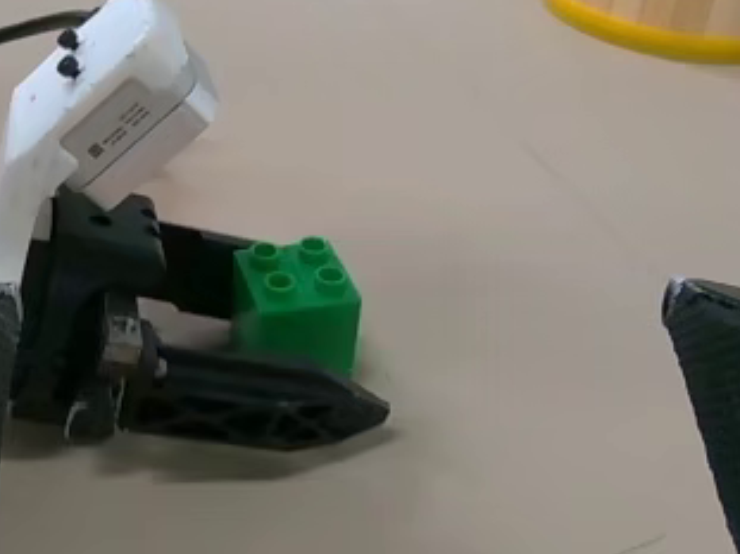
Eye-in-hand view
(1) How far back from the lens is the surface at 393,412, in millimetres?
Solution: Approx. 286 millimetres.
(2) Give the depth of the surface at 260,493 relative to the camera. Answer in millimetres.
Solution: Approx. 253 millimetres.
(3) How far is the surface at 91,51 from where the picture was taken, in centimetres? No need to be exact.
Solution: Approx. 21 centimetres.
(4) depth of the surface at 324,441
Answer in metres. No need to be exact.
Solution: Approx. 0.26 metres.
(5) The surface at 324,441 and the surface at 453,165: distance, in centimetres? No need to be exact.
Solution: Approx. 19 centimetres.
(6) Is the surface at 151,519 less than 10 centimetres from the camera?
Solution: Nope.
